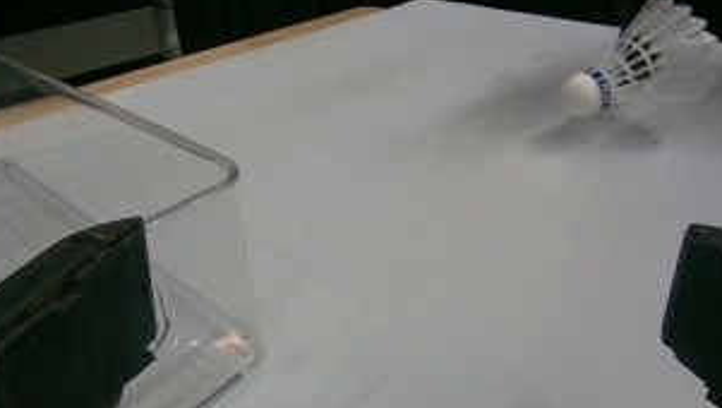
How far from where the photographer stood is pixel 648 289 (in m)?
0.223

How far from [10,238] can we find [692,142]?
40.4 cm

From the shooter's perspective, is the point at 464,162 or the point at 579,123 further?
the point at 579,123

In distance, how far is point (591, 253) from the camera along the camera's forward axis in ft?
0.800

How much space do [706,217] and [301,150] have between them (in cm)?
23.2

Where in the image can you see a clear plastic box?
(32, 222)

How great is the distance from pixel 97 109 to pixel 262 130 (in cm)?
16.5

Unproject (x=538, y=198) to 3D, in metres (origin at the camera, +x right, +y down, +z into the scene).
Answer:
(0.097, -0.003, 0.284)

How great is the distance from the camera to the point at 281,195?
290mm

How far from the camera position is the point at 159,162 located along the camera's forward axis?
183 mm

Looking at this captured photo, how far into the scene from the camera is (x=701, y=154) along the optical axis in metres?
0.326

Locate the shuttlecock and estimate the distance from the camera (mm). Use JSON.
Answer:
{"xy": [639, 61], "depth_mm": 316}

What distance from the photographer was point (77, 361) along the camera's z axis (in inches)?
2.66

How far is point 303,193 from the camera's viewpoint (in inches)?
11.47

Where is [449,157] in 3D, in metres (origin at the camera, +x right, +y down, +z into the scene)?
(0.055, -0.029, 0.327)

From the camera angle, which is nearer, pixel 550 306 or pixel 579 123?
pixel 550 306

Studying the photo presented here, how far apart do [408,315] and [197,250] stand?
0.097m

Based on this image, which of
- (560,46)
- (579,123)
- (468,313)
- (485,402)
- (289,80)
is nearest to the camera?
(485,402)

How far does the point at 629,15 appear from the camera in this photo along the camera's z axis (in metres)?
0.340
